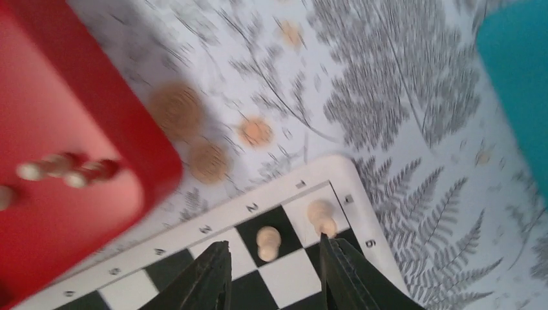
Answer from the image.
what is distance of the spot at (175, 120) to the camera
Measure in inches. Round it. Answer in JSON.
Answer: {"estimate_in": 7}
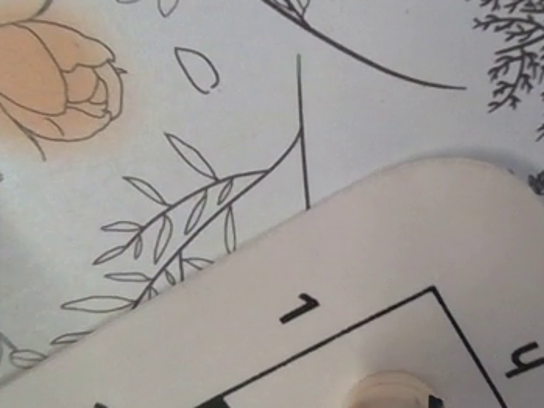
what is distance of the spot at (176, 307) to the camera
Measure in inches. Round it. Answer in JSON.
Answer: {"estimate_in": 4}
